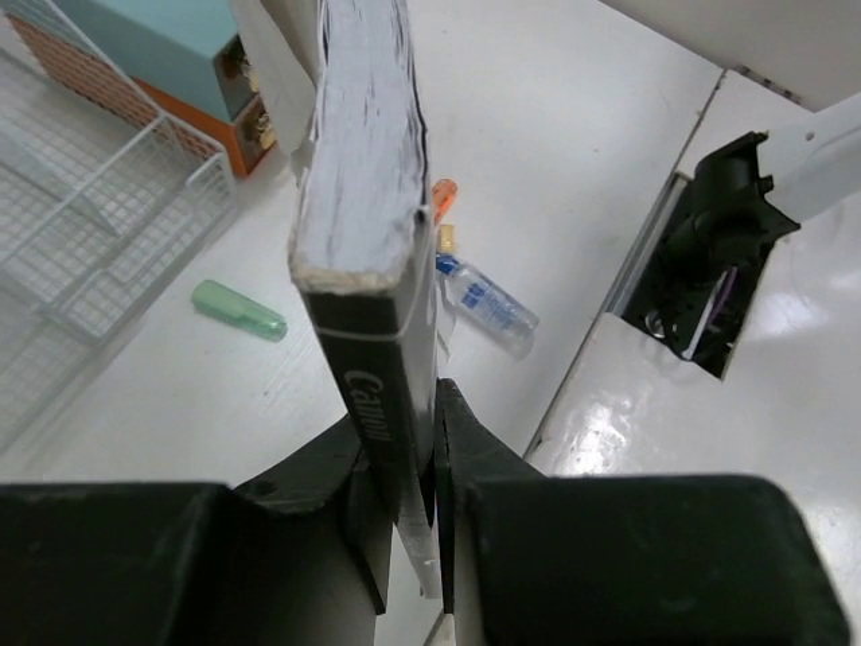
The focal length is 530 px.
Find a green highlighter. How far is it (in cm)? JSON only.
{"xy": [213, 299], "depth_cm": 45.7}
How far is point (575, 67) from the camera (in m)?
0.63
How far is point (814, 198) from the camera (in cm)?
38.7
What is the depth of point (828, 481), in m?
0.49
